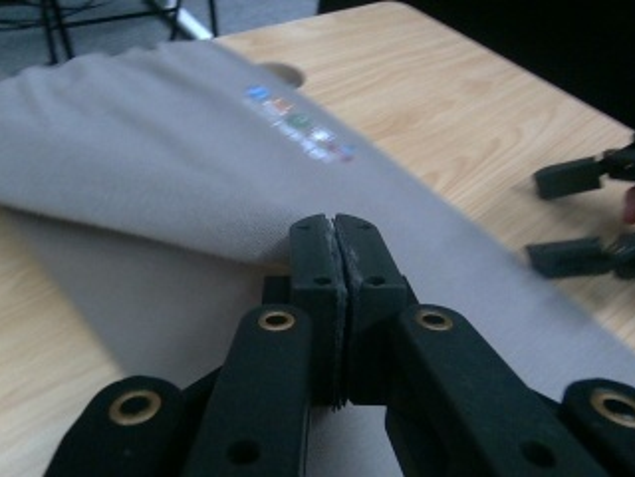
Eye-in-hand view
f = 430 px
range to pixel <340, 96>	381 mm
pixel <223, 94> z-depth	355 mm
depth reading for pixel <312, 58>	417 mm
range pixel <100, 307> to pixel <256, 332>	178 mm
depth reading for pixel <100, 307>	215 mm
farther of pixel <437, 126> and pixel <256, 332>	pixel <437, 126>
measured depth of pixel <455, 406>	56 mm
pixel <312, 58> distance from pixel <437, 126>	139 mm
